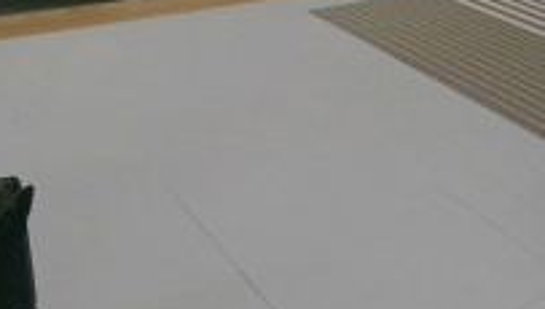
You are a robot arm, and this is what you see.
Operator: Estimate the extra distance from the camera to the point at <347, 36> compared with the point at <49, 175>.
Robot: 18.3 cm
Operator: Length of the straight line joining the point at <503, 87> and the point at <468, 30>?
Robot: 10.3 cm
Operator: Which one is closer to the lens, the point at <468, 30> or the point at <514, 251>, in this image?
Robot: the point at <514, 251>
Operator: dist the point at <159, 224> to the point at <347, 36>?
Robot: 26.0 cm
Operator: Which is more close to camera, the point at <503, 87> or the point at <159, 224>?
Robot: the point at <159, 224>
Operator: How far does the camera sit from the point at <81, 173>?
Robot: 27.7 cm
